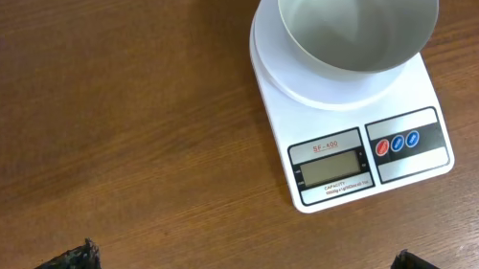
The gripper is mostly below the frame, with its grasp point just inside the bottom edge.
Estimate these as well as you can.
the display at pixel [336, 167] sideways correction: Right by 7.8 cm.
fingertip-to-scale at pixel [357, 122] distance: 21.9 cm.
claw tip to the blue MODE button at pixel [413, 138] distance: 24.4 cm.
TCP to the display at pixel [336, 167] along tool axis: 17.5 cm.
